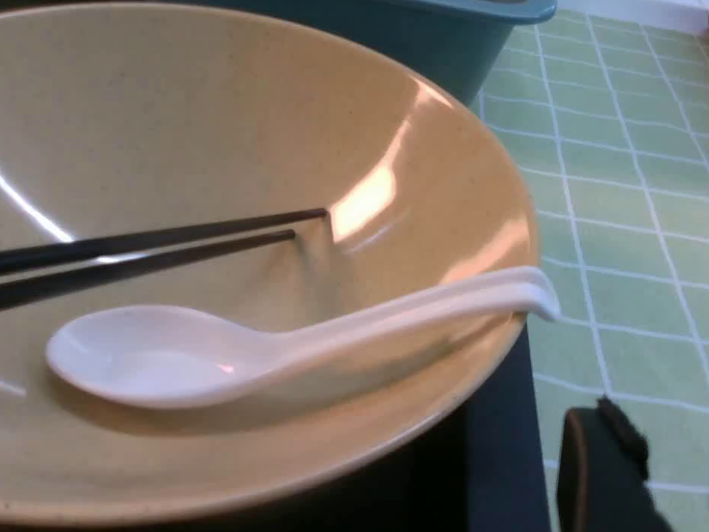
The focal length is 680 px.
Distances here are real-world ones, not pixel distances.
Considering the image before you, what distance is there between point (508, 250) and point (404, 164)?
0.238 ft

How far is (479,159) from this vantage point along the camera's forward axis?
0.240 metres

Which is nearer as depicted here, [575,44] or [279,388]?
[279,388]

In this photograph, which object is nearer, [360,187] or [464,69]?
[360,187]

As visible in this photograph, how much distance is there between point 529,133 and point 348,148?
17.2cm

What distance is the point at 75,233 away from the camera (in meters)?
0.271

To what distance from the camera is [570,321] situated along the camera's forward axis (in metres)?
0.296

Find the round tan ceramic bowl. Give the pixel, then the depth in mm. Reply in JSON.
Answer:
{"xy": [183, 106], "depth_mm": 282}

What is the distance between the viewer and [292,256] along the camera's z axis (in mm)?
279

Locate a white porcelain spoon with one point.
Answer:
(146, 355)

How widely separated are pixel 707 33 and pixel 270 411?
20.38 inches

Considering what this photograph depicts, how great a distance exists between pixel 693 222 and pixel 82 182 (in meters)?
0.298

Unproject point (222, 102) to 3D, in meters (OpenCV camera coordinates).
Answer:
(-0.053, -0.066, 0.282)

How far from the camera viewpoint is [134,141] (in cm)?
27.9

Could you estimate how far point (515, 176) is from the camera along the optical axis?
0.224 m

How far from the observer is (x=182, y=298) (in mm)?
267

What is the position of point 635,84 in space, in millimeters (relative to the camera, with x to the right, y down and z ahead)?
(198, -128, 470)

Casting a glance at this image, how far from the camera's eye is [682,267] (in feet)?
1.080

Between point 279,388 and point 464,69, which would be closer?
point 279,388
